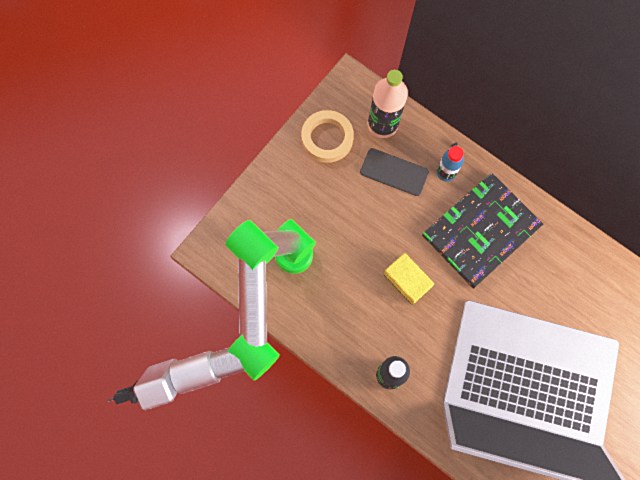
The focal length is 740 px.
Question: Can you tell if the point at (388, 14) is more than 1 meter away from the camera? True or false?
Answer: true

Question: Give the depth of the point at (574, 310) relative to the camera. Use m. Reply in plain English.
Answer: The point at (574, 310) sits 1.55 meters from the camera.

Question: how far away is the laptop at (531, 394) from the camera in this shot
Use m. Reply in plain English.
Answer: Measured from the camera, the laptop at (531, 394) is 1.48 meters away.

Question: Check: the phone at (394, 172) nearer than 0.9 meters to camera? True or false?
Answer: false

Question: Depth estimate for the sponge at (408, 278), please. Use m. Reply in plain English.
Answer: From the lens, the sponge at (408, 278) is about 1.52 meters away.

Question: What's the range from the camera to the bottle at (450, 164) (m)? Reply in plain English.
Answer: The range from the camera to the bottle at (450, 164) is 1.54 meters.

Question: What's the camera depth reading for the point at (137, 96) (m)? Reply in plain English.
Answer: Relative to the camera, the point at (137, 96) sits at a depth of 2.69 meters.

